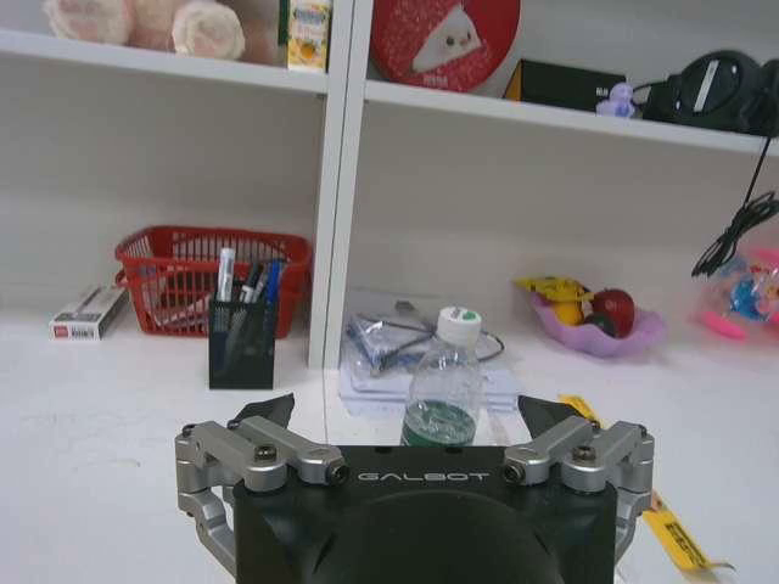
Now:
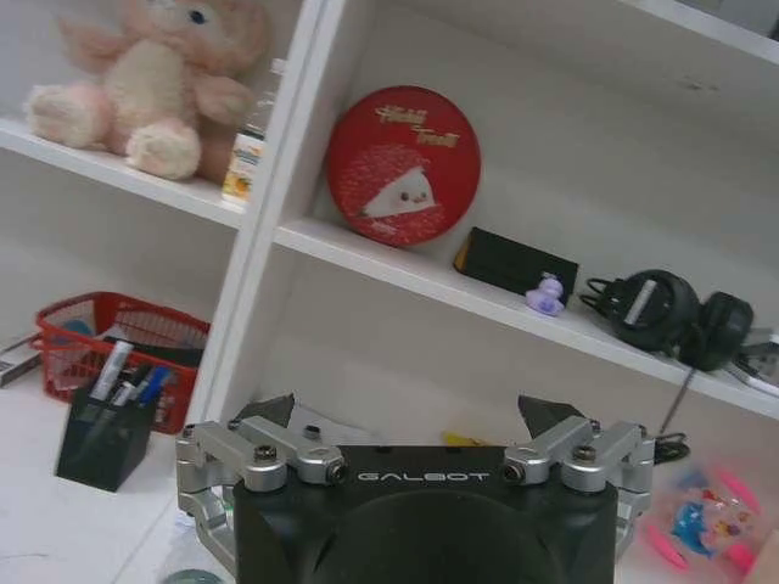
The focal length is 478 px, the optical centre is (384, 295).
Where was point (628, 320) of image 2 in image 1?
[697, 107]
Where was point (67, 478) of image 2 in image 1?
[222, 388]
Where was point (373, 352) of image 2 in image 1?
[434, 220]
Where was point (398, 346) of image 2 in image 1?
[457, 207]
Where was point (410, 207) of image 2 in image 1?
[458, 51]
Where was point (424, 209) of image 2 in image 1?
[471, 51]
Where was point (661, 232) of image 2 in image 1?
[687, 29]
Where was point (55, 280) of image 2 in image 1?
[94, 230]
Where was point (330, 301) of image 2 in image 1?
[384, 178]
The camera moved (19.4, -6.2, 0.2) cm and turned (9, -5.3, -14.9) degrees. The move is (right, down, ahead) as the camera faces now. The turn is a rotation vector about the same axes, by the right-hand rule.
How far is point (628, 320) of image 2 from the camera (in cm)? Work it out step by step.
In image 1: (697, 107)
Lens distortion: small
Corrected for the turn = (697, 107) rotated by (-9, 5.3, 14.9) degrees = (782, 272)
Disparity in x = 782 - 628 = 154 px
Pixels from centre = 782 - 384 = 398 px
Depth = (focal length * move right - pixels from centre * move ahead) / disparity = (478 * 19.4 - 398 * 0.2) / 154 = (9273.2 - 79.6) / 154 = 9193.6 / 154 = 59.7 cm
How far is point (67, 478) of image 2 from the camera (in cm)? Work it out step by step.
In image 1: (222, 388)
Lens distortion: small
Corrected for the turn = (222, 388) rotated by (-9, 5.3, 14.9) degrees = (237, 424)
Disparity in x = 237 - 67 = 170 px
Pixels from centre = 237 - 384 = -147 px
Depth = (focal length * move right - pixels from centre * move ahead) / disparity = (478 * 19.4 - (-147) * 0.2) / 170 = (9273.2 - (-29.4)) / 170 = 9302.6 / 170 = 54.7 cm
